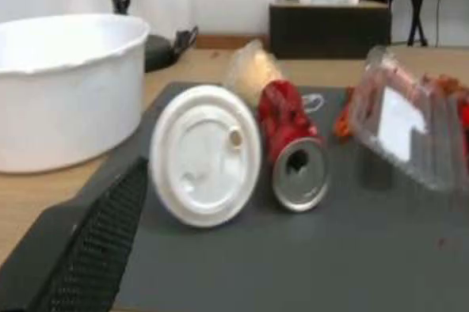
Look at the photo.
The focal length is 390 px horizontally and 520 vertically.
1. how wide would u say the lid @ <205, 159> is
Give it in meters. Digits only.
0.089
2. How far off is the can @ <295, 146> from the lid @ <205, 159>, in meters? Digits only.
0.076
